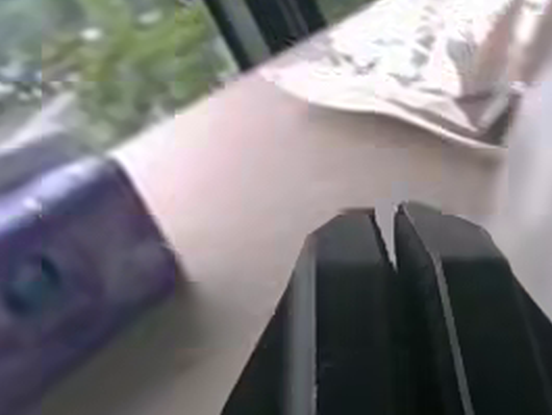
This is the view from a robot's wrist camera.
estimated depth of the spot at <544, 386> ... 2.6 in
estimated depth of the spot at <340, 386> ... 2.6 in
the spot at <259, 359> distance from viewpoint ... 2.8 in
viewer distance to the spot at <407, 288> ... 3.1 in
